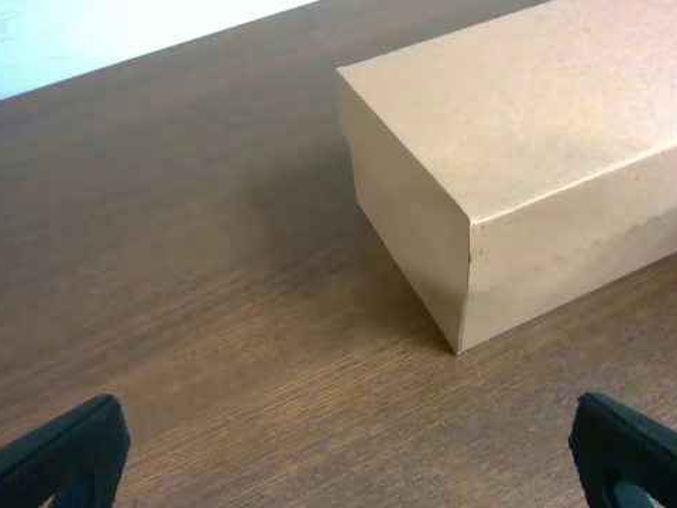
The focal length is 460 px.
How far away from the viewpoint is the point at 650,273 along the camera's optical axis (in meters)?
0.25

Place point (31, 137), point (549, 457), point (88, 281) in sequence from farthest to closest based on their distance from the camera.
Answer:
point (31, 137) → point (88, 281) → point (549, 457)

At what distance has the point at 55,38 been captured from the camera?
507mm

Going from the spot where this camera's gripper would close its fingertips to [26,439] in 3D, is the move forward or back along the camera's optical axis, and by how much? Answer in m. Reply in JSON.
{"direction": "back", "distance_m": 0.021}

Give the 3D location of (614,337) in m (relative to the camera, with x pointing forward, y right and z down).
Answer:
(0.231, 0.143, 0.044)

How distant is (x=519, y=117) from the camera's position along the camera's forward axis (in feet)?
0.63

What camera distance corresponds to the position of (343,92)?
0.812ft

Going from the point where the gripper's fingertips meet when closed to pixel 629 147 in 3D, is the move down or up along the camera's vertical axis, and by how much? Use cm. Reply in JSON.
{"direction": "up", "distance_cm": 7.5}

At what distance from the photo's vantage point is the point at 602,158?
17.1cm

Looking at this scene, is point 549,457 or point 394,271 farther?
point 394,271

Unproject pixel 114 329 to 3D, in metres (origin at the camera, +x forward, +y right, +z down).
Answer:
(0.282, -0.136, 0.046)

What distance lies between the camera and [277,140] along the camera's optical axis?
39.0 cm

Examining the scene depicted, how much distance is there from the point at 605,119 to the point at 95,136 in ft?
1.40

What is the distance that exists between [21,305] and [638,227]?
1.211ft

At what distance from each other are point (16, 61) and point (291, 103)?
0.33 m

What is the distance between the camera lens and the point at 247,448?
22.2 centimetres

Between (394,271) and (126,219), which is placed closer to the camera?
(394,271)

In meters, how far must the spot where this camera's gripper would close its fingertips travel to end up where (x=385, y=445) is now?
0.13

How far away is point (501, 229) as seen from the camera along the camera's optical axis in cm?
16.7

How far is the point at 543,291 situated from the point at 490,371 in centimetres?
4.9

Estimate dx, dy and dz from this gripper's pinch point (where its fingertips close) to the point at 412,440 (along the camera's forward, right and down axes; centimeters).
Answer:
(11.8, 3.2, 5.4)

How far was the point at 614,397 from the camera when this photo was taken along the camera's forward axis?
211mm

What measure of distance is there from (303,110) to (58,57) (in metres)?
0.31

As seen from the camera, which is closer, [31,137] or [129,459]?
[129,459]

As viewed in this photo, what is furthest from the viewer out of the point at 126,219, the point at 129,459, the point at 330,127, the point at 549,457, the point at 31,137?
the point at 31,137

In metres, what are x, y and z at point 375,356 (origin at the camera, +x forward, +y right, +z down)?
(0.245, 0.020, 0.055)

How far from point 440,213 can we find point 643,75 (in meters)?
0.12
